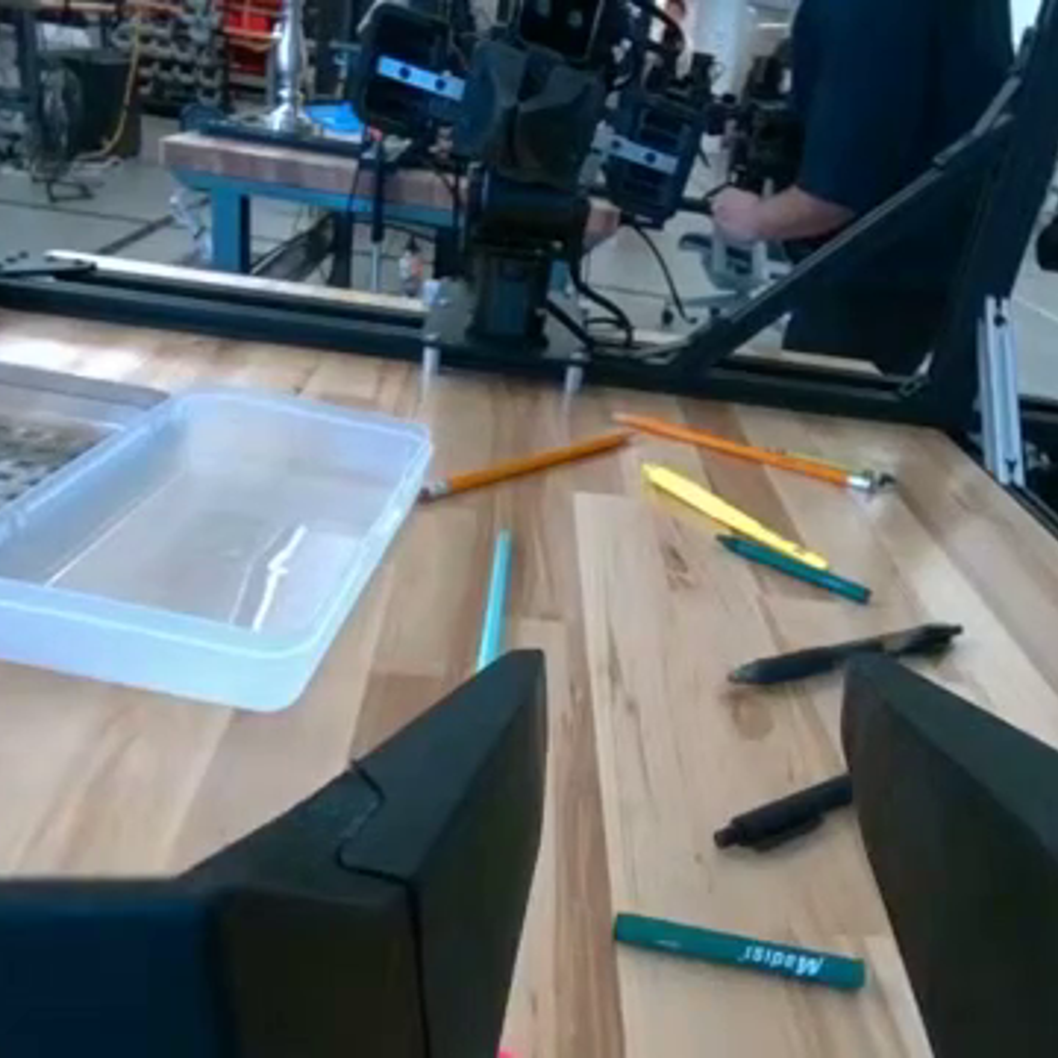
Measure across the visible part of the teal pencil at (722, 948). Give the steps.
Actual span ~ 7.4 cm
Edges: (616, 927), (864, 977)
Apparent span = sqrt((864 - 616)**2 + (977 - 927)**2) = 253 px
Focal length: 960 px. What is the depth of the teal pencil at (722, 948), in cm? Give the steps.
Depth = focal length * actual span / apparent span = 960 * 7.4 / 253 = 28.1 cm
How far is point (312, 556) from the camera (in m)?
0.444
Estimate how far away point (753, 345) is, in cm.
82.3
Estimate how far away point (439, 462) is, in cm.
57.4
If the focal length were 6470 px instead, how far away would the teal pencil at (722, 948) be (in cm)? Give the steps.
Depth = focal length * actual span / apparent span = 6470 * 7.4 / 253 = 189.2 cm
